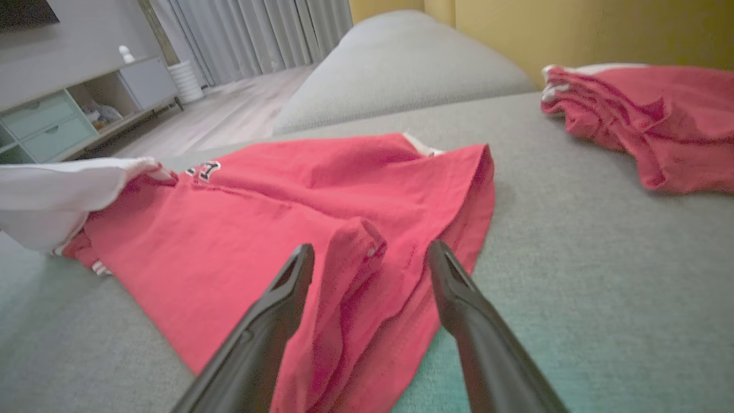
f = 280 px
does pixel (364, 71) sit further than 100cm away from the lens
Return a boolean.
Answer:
False
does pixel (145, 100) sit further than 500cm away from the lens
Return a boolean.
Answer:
False
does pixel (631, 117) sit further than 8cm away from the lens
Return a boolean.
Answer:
True
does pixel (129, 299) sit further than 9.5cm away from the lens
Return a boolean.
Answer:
True
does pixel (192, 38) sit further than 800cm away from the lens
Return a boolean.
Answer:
False
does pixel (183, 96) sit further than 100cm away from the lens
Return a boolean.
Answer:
True
